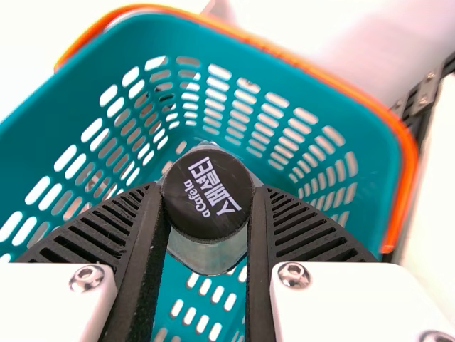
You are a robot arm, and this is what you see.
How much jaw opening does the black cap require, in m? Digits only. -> 0.038
